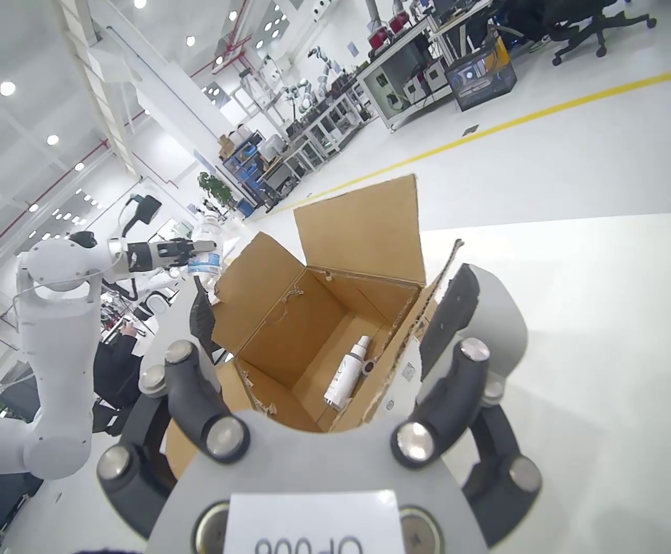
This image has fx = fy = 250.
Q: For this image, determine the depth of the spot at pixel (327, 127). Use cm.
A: Approximately 507.9 cm
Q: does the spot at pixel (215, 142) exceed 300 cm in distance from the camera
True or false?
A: True
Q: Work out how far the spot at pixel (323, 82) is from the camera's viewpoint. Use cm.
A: Approximately 502.2 cm
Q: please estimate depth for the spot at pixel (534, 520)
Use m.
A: Approximately 0.205 m
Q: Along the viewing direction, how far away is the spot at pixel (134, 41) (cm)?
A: Approximately 448.1 cm
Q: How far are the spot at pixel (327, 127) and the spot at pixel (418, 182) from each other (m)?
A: Approximately 3.746 m
